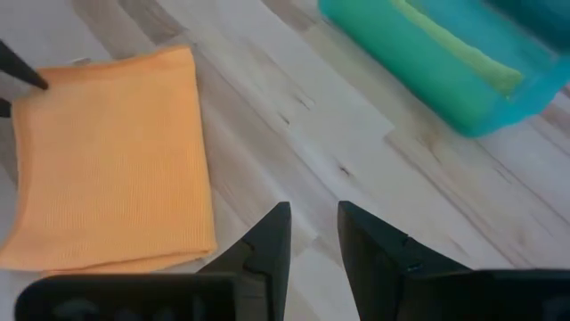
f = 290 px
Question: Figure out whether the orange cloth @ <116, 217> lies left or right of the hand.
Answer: That's left.

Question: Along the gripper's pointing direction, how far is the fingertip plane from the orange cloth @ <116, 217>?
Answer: About 118 mm.

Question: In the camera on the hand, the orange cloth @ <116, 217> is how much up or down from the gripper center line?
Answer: I'd say 75 mm down.

